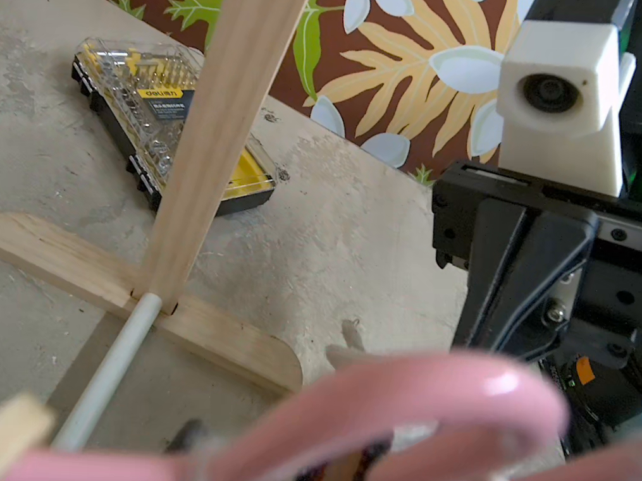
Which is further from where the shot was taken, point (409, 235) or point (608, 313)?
point (409, 235)

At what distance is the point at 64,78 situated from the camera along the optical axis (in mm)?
387

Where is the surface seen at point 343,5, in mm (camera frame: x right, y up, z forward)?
(31, 292, 536)

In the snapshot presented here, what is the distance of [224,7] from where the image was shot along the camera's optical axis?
15.0 cm

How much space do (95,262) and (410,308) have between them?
0.917ft

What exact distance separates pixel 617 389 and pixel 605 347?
276mm

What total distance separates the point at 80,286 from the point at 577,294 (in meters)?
0.273

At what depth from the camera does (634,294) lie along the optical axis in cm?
18.4

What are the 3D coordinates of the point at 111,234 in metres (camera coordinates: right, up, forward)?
(-0.152, 0.006, 0.313)

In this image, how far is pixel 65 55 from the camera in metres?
0.407

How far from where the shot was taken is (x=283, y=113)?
21.24 inches

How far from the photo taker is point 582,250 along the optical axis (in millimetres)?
169

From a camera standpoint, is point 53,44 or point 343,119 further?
point 343,119

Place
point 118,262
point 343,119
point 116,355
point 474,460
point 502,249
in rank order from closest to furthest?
1. point 474,460
2. point 502,249
3. point 116,355
4. point 118,262
5. point 343,119

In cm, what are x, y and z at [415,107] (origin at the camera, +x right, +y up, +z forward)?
(14.0, 18.5, 60.8)

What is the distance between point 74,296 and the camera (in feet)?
0.900

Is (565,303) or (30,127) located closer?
(565,303)

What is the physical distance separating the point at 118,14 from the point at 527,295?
0.540 metres

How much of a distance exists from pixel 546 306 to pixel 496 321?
4.7 centimetres

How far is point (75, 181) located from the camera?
32.7 centimetres

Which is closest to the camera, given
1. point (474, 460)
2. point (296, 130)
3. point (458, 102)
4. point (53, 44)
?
point (474, 460)

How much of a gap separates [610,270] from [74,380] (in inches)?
10.94

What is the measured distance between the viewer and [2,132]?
1.056 ft
